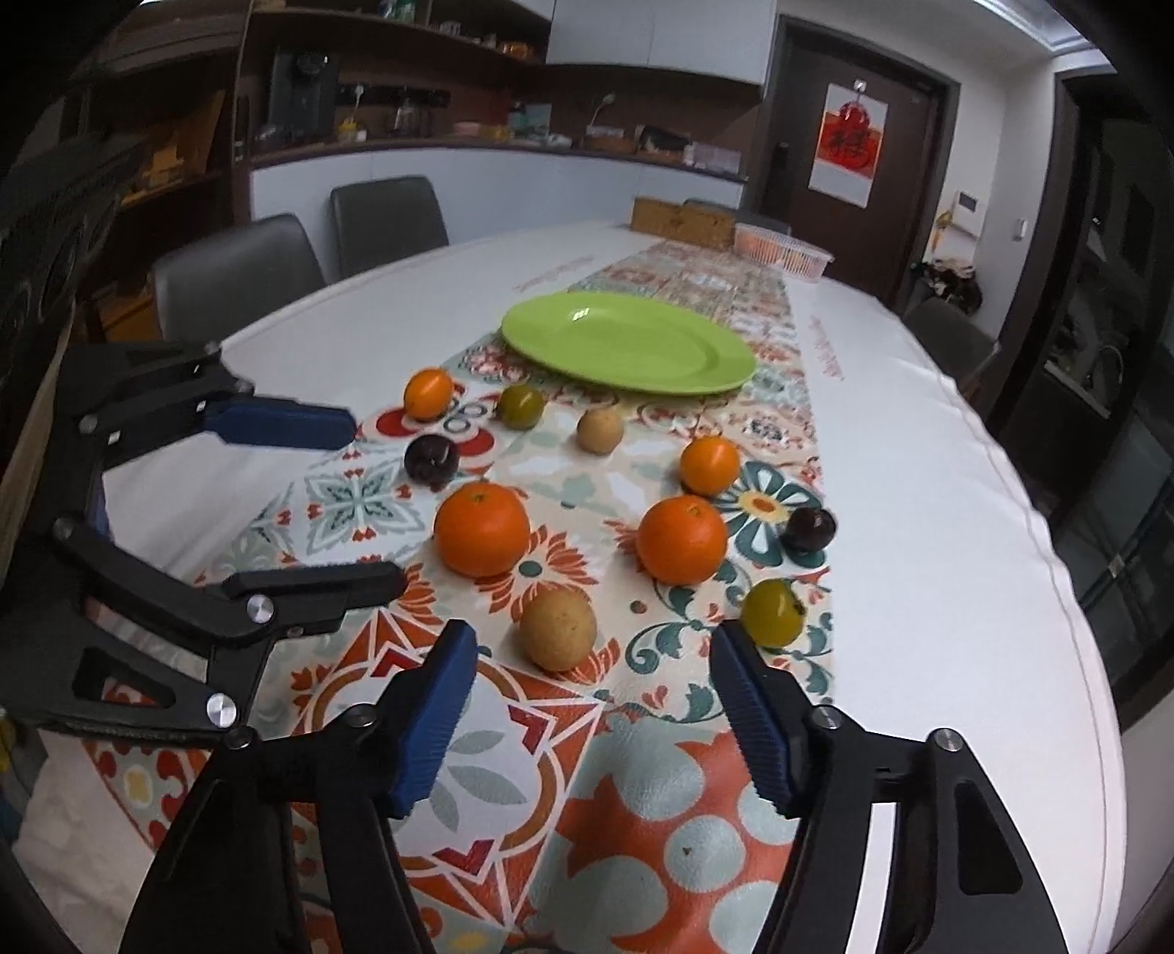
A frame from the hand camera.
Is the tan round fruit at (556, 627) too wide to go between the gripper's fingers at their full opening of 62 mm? No.
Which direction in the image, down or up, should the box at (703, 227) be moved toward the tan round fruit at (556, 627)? Down.
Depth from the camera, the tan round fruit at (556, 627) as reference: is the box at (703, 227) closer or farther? Farther.
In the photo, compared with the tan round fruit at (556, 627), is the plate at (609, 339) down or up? Up.
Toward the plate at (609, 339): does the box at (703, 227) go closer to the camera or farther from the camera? Closer.
